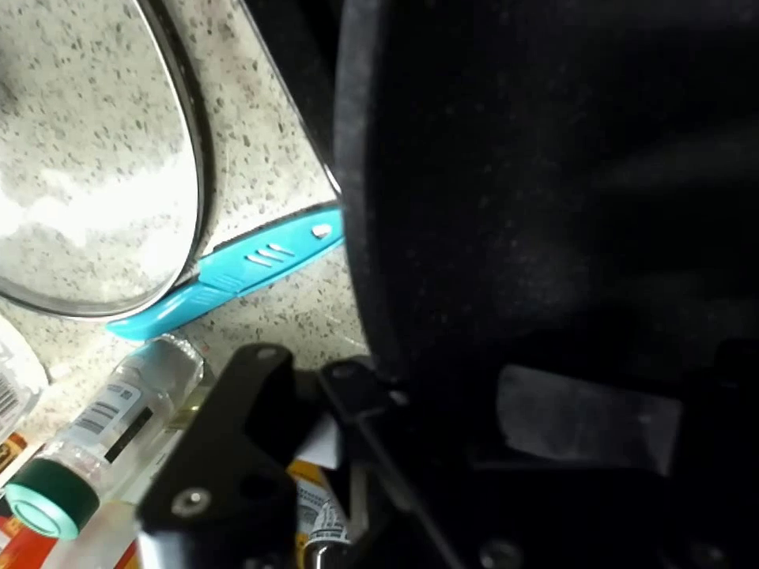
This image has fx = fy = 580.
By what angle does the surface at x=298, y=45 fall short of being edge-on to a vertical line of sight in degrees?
88

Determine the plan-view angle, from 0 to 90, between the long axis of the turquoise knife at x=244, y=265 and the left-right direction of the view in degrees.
35

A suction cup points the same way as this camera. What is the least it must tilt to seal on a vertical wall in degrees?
51

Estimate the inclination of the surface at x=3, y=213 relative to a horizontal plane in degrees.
0

